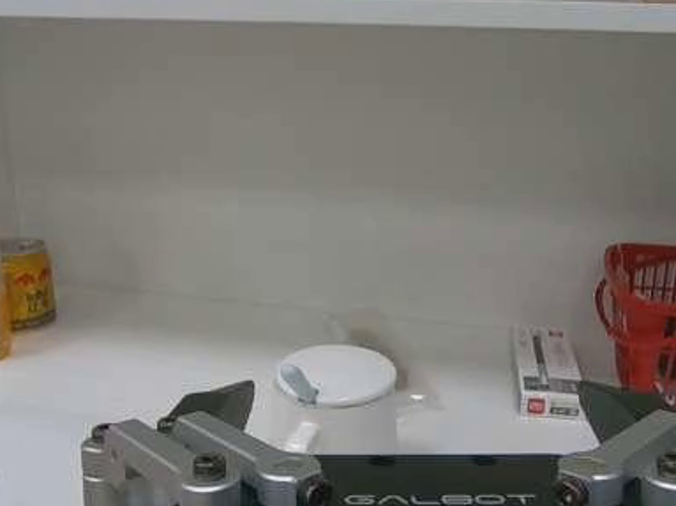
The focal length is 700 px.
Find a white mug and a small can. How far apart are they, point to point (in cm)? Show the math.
White mug: pixel (334, 392), depth ≈ 45.6 cm
Small can: pixel (29, 274), depth ≈ 73.1 cm
Gap in the image plane ≈ 34.8 cm
Depth gap = 73.1 - 45.6 = 27.5 cm
Total distance = √(gap in the image plane² + depth gap²) = √(34.8² + 27.5²) = 44.4 cm
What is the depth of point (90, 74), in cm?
80.2
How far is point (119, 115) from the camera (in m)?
0.809
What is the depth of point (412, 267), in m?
0.790
